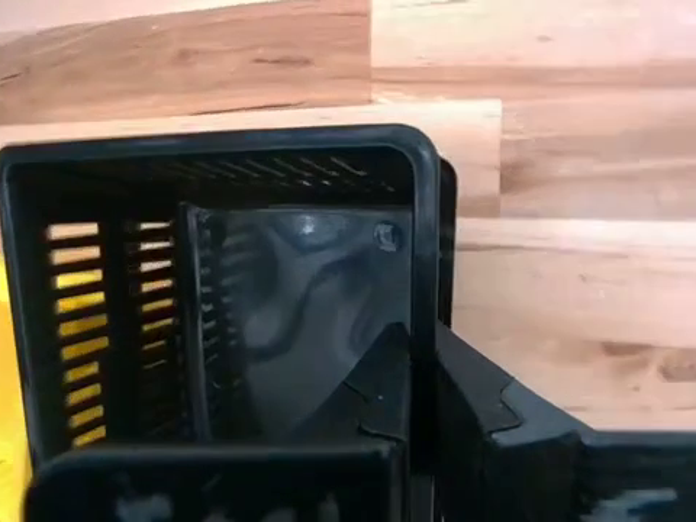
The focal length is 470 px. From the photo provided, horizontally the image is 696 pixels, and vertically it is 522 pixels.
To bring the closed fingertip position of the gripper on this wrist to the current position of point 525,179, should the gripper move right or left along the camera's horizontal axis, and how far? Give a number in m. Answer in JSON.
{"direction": "right", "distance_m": 0.050}

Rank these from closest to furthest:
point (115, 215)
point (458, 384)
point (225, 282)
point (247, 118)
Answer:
point (458, 384)
point (115, 215)
point (225, 282)
point (247, 118)

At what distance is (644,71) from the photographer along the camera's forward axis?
15.7cm

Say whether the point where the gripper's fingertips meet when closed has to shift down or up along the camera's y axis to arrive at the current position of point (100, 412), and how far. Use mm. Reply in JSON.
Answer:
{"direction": "down", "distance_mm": 28}

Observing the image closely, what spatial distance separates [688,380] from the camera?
16.1 centimetres

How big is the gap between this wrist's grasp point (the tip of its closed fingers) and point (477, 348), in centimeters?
8.3

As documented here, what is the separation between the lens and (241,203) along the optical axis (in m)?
0.164

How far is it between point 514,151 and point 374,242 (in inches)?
2.54

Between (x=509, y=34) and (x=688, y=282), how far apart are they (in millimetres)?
109

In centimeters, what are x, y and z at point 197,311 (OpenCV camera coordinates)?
(-5.5, 1.8, 17.4)

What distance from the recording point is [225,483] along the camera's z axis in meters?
0.035

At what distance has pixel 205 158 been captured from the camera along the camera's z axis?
0.111 metres

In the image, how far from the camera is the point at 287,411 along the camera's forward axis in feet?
0.558

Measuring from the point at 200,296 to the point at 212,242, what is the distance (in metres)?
0.020

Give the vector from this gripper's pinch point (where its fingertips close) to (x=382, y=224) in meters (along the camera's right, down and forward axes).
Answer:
(-0.004, -0.031, 0.047)

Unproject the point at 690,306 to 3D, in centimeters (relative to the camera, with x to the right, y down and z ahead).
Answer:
(12.1, 1.6, 15.9)

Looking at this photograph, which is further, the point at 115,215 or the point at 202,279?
the point at 202,279

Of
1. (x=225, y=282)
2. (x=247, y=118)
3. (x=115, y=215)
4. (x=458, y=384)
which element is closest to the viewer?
(x=458, y=384)

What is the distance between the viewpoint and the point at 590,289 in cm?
16.8

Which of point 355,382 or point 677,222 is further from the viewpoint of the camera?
point 677,222

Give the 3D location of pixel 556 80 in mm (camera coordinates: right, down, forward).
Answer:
(75, -65, 165)

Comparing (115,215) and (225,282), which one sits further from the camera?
(225,282)

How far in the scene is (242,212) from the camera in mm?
169

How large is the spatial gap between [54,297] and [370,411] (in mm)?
111

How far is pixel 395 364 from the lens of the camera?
0.264 feet

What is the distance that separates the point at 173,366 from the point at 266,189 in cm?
7.5

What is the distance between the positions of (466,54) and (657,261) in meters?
0.102
